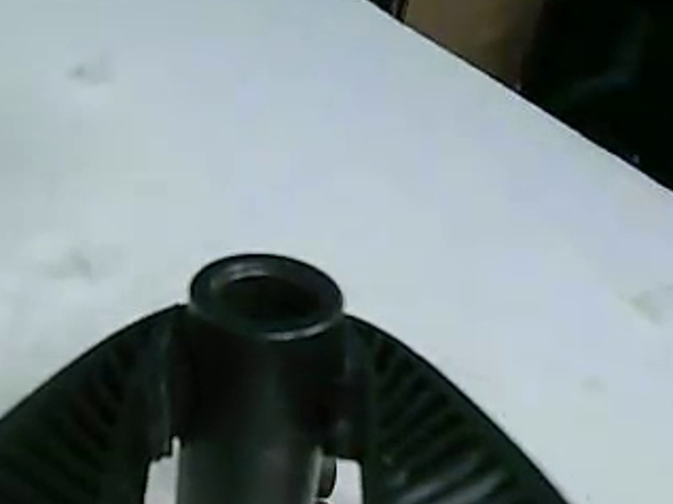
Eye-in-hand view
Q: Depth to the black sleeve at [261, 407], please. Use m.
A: Its depth is about 0.124m.
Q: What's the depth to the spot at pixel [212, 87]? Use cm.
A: Around 42.7cm.
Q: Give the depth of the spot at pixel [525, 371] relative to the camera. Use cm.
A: 33.6cm.
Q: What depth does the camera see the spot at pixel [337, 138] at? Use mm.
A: 422mm.
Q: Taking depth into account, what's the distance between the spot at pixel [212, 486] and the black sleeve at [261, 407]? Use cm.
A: I'd say 1.7cm.
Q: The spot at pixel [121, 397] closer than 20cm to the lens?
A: Yep
